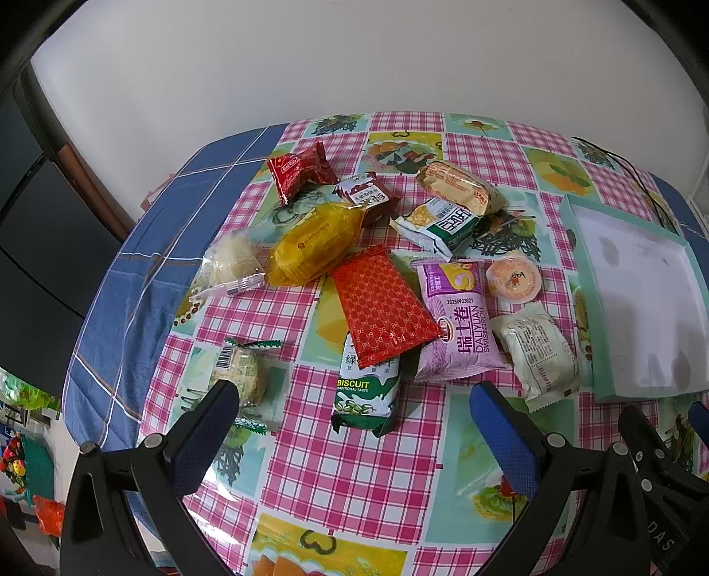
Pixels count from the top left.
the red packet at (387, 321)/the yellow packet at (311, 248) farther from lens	yellow packet
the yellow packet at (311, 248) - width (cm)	5.0
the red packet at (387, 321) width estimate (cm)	5.4
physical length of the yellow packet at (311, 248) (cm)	10.6
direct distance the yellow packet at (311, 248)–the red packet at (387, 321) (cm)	9.1
